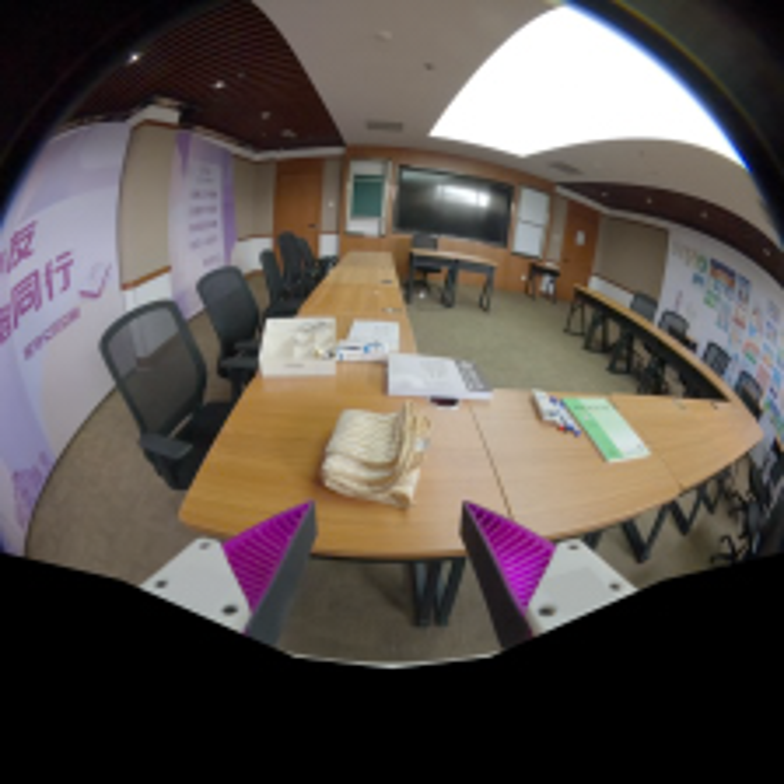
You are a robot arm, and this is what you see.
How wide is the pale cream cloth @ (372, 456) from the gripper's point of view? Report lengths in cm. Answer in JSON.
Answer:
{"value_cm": 16.0}
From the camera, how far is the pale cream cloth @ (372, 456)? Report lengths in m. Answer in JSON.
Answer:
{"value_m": 0.519}
